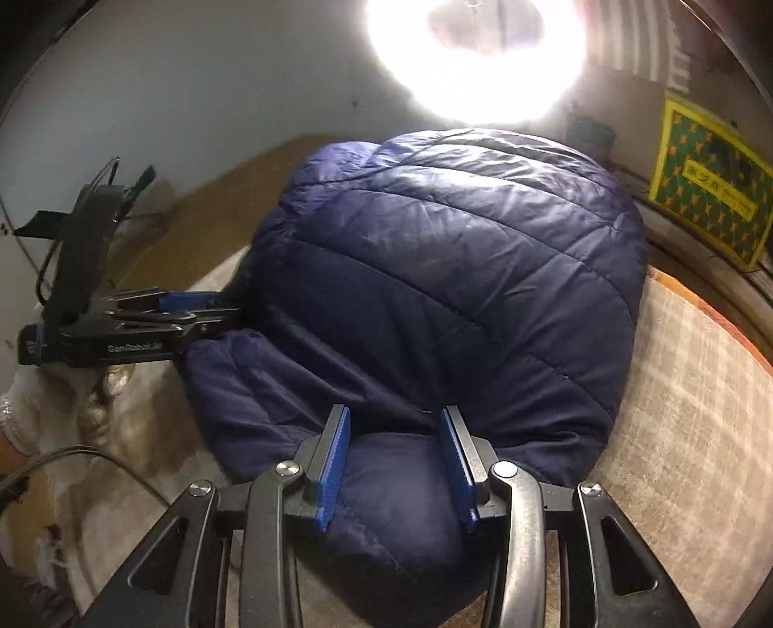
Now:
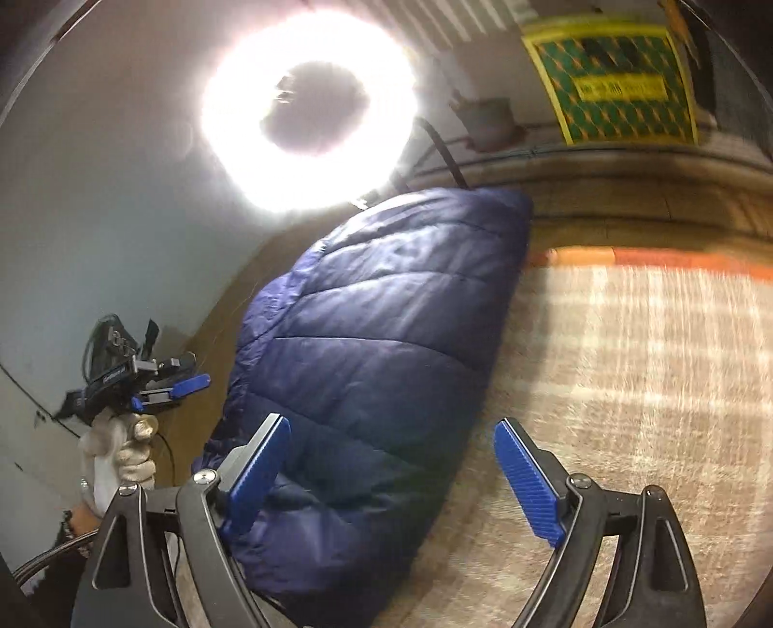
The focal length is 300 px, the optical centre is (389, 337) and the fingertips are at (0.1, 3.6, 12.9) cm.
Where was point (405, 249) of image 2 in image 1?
[562, 179]
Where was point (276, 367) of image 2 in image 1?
[359, 219]
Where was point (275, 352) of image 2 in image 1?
[358, 203]
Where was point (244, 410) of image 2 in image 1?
[284, 264]
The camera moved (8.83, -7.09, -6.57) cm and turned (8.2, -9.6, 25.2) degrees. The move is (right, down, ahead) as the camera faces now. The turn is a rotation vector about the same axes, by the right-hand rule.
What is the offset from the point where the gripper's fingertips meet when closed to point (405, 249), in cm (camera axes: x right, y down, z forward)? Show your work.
Match in image 1: (562, 179)
Lens distortion: too large to triangulate
Depth ≈ 24.4 cm
Right of the camera ≈ 1.3 cm
Down from the camera ≈ -7.4 cm
From the fingertips = (right, down, depth) - fingertips = (1.3, -7.4, 24.4) - (0.1, 3.6, 12.9) = (1.2, -11.0, 11.5) cm
Between the fingers? no
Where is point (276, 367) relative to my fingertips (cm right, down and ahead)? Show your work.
Match in image 1: (359, 219)
Lens distortion: small
With the camera's turn undone = (359, 219) rotated by (-8.2, 9.6, -25.2) degrees = (372, 278)
Disparity in x = 372 - 276 = 96 px
Pixels from centre = 372 - 389 = -17 px
Depth = (focal length × move right - pixels from centre × move ahead) / disparity = (300 × 8.83 - (-17) × (-6.57)) / 96 = (2649 - 111.69) / 96 = 2537.31 / 96 = 26.4 cm
Right of the camera ≈ -10.6 cm
Down from the camera ≈ 2.8 cm
From the fingertips = (right, down, depth) - fingertips = (-10.6, 2.8, 26.4) - (0.1, 3.6, 12.9) = (-10.7, -0.8, 13.5) cm
Between the fingers? no
